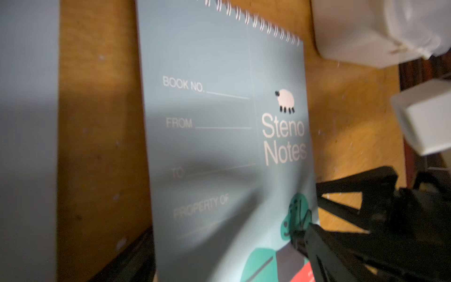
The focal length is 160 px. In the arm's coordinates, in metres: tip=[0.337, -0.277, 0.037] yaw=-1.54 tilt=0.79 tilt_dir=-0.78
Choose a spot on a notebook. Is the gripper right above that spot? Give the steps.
Notebook: pixel (229, 142)
Going straight down, the gripper lands at: (224, 227)
Error right in the picture ≈ 0.006 m
Error up in the picture ≈ 0.050 m
Picture right, in the arm's axes = (cos(yaw), sin(yaw)) = (cos(-1.54), sin(-1.54)) = (0.031, -1.000)
Picture up, in the arm's axes = (-sin(yaw), cos(yaw)) = (1.000, 0.031)
Move = error right × picture right + error up × picture up = 0.006 × (0.031, -1.000) + 0.050 × (1.000, 0.031) = (0.050, -0.004) m
New position = tip + move = (0.337, -0.277) + (0.050, -0.004) = (0.387, -0.281) m
Length of the move = √(0.050² + (-0.004)²) = 0.050 m
Lined up (within 0.02 m)? 0.050 ≥ 0.02, so no
